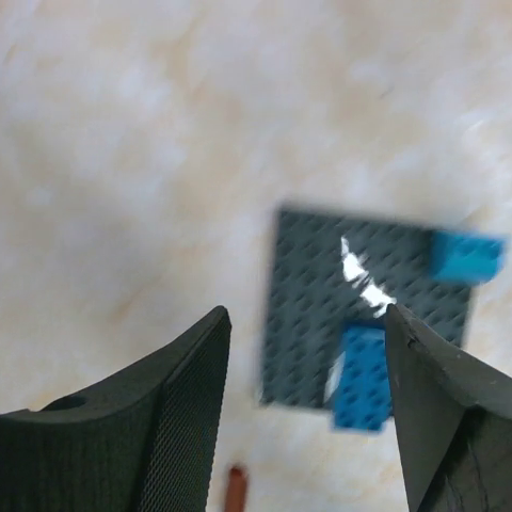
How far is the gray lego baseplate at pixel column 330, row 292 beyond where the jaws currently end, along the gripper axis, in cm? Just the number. 8.4
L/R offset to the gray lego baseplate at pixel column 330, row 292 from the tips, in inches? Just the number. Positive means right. +0.5
